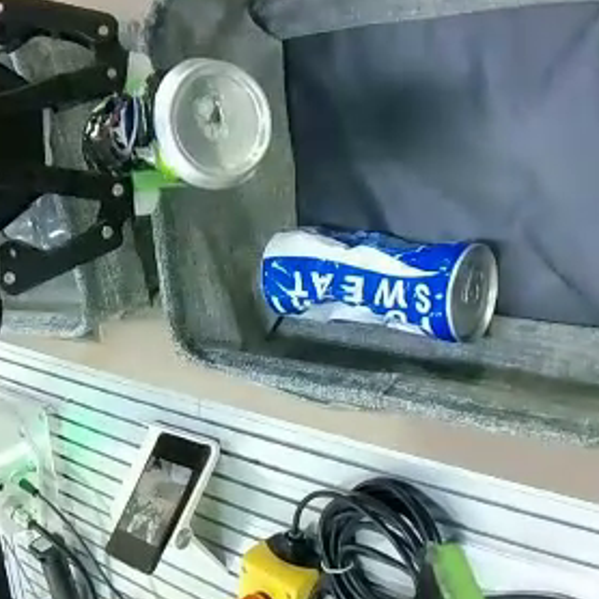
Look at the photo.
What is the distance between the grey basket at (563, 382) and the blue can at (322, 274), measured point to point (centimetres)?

approximately 14.1 cm

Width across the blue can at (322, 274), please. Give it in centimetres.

approximately 4.6 cm

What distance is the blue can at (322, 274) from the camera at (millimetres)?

approximately 417 mm

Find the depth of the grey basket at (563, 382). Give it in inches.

approximately 14.2 in

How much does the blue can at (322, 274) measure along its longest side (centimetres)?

approximately 13.3 cm

